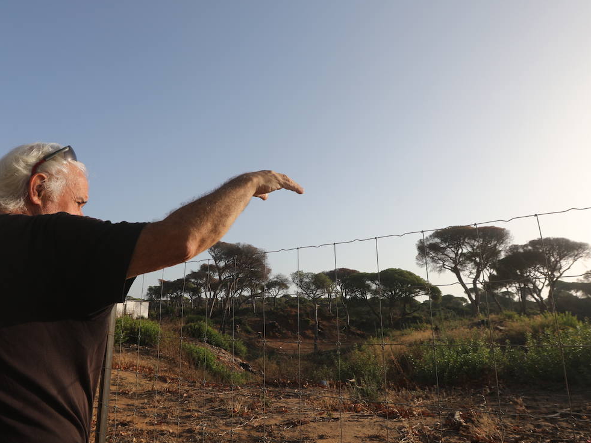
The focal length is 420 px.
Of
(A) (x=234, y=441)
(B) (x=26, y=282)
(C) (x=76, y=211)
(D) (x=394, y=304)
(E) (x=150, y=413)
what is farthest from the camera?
(D) (x=394, y=304)

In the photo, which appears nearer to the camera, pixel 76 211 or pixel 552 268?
pixel 76 211

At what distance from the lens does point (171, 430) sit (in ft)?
16.3

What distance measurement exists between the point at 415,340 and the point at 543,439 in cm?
305

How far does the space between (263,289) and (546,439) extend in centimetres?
356

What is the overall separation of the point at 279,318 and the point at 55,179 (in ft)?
20.8

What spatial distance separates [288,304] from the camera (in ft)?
20.9

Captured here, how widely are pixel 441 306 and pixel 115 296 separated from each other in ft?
13.5

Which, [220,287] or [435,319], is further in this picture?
[435,319]

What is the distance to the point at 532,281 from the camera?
3.28 metres

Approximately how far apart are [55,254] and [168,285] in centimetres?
420

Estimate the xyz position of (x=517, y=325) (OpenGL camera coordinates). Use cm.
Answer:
(343, -163, -676)

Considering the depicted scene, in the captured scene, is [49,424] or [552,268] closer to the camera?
[49,424]

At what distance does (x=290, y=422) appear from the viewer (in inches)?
203

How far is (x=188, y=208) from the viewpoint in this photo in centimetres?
117

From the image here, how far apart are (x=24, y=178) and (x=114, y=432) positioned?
4442 millimetres

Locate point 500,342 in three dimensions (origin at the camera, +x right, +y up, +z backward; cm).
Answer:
(360, -216, -766)

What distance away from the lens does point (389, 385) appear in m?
7.15

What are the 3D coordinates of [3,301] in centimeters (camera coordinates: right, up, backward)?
(-78, -21, -106)

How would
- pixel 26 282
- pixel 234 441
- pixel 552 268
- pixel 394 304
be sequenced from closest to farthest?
pixel 26 282, pixel 552 268, pixel 234 441, pixel 394 304

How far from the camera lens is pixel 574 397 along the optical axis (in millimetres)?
6024

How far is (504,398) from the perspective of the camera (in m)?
6.35

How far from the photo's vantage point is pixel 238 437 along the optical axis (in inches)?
182
